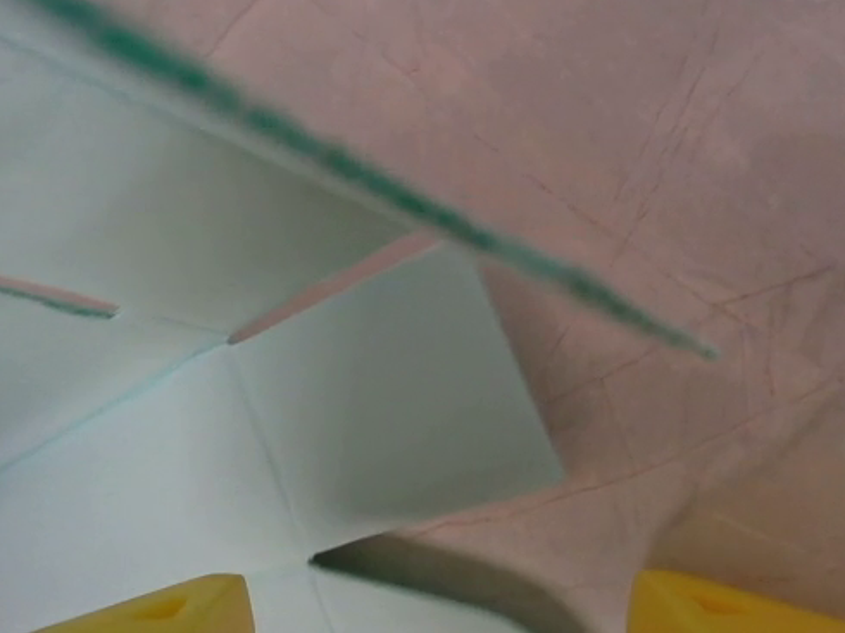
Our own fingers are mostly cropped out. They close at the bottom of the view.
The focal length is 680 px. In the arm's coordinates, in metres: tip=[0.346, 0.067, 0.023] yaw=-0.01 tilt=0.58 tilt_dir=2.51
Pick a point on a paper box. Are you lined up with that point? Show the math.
Paper box: pixel (349, 402)
Spot straight below the gripper: (480, 566)
Offset right in the image ≈ -0.022 m
Offset up in the image ≈ 0.025 m
Image right, in the arm's axes = (cos(yaw), sin(yaw)) = (cos(-0.01), sin(-0.01)) = (1.000, -0.010)
Image up, in the arm's axes = (-sin(yaw), cos(yaw)) = (0.010, 1.000)
Move = offset right * image right + offset up * image up = -0.022 * (1.000, -0.010) + 0.025 * (0.010, 1.000) = (-0.022, 0.025) m
Target = tip + move = (0.346, 0.067) + (-0.022, 0.025) = (0.324, 0.092) m
Distance to move = sqrt((-0.022)^2 + 0.025^2) = 0.033 m
Lined up (within 0.02 m)? 0.033 >= 0.02, so no
